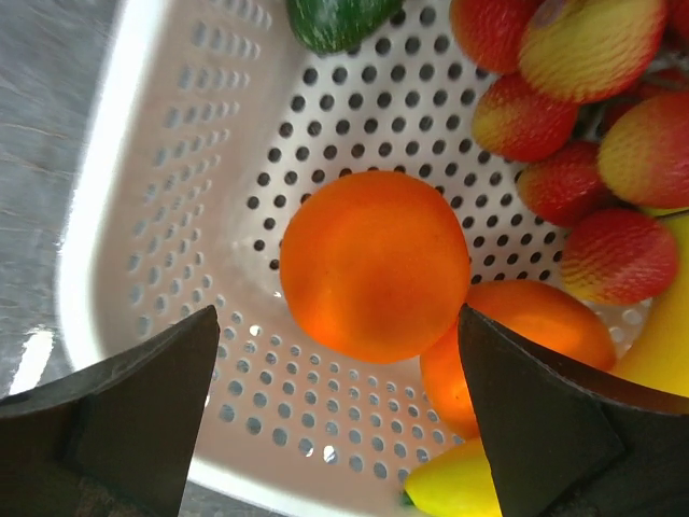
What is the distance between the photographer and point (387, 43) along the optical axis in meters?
0.17

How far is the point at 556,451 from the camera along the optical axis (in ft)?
0.27

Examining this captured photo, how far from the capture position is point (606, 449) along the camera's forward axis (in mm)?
66

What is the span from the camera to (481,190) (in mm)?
196

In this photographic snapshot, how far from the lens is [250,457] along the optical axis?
0.15 m

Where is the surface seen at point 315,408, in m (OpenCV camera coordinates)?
(-0.012, 0.065, 0.182)

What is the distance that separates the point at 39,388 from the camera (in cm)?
8.3

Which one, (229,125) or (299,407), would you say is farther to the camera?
(299,407)

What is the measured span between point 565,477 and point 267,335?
14.1 centimetres

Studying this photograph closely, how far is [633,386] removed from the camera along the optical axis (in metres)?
0.08

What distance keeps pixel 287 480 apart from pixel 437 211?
110mm

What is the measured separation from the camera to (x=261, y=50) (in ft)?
0.48

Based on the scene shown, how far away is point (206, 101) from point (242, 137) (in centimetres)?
4.1

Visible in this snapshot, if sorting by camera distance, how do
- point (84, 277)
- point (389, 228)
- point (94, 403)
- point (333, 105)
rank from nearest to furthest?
point (94, 403)
point (84, 277)
point (389, 228)
point (333, 105)

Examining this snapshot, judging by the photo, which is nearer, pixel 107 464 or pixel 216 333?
pixel 107 464

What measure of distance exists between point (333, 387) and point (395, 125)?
0.12 m

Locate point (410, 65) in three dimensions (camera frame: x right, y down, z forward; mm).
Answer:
(28, -79, 171)
